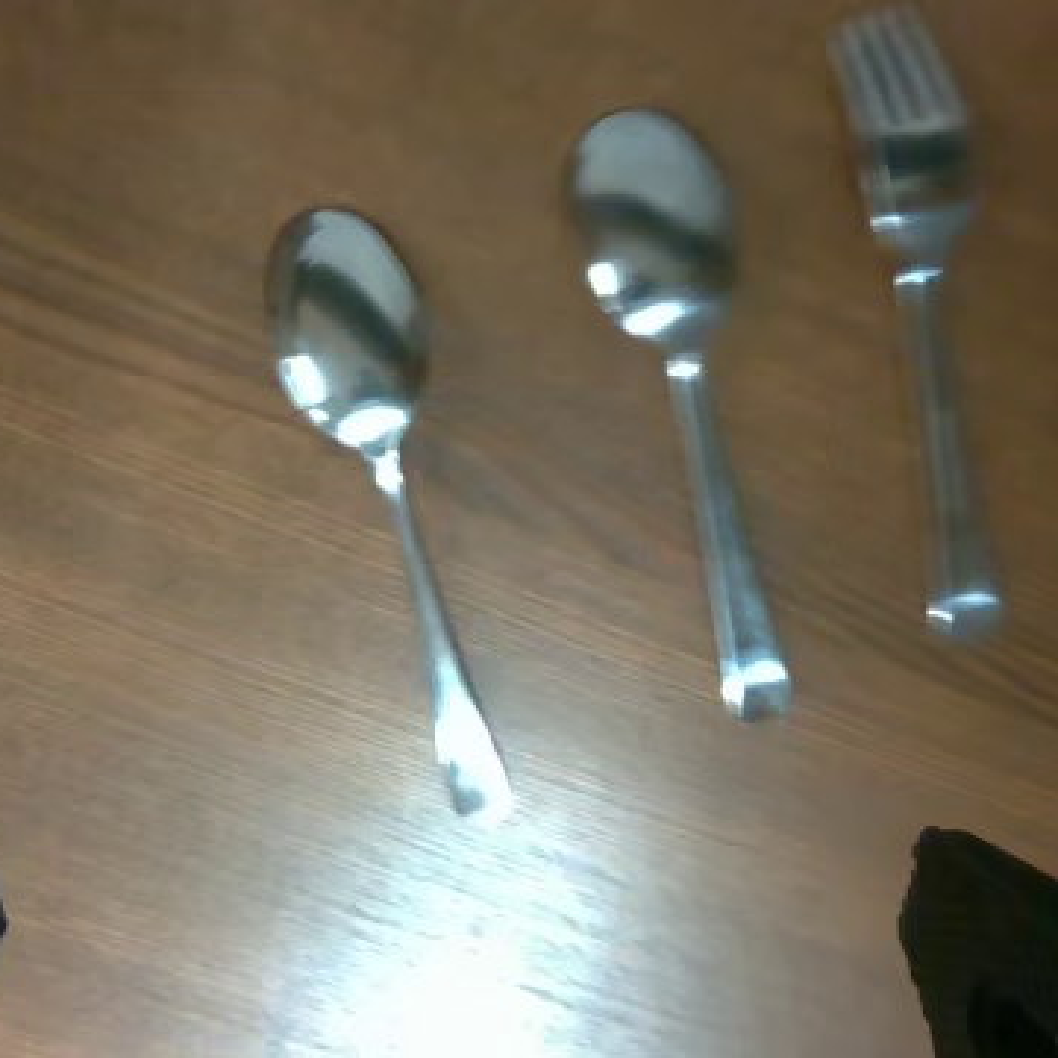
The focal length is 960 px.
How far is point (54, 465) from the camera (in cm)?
27.5
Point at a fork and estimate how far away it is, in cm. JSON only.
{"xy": [903, 101], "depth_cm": 26.8}
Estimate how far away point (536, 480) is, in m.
0.286
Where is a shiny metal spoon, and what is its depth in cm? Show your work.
Pixel: (648, 186)
Opposite edges: (635, 109), (744, 719)
Span in pixels = √((744 − 635)² + (719 − 109)²) = 620 px
Physical span ≈ 18.9 cm
Distance = focal length × physical span / span in pixels = 960 × 18.9 / 620 = 29.3 cm
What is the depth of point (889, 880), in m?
0.329
